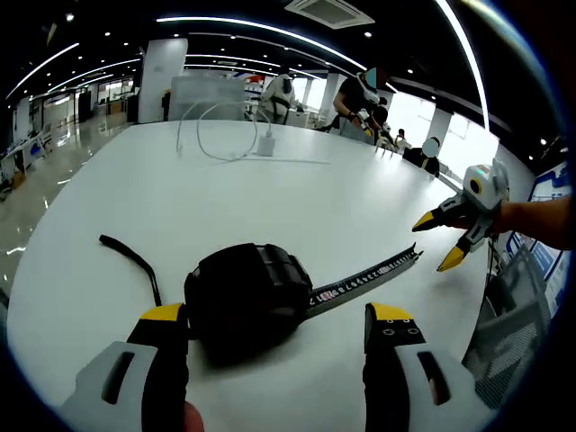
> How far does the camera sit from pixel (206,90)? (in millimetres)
876
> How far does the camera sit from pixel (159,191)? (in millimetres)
285
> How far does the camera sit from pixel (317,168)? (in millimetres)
532
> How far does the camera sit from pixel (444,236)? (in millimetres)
391
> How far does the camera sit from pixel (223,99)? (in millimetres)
968
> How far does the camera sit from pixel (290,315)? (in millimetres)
111
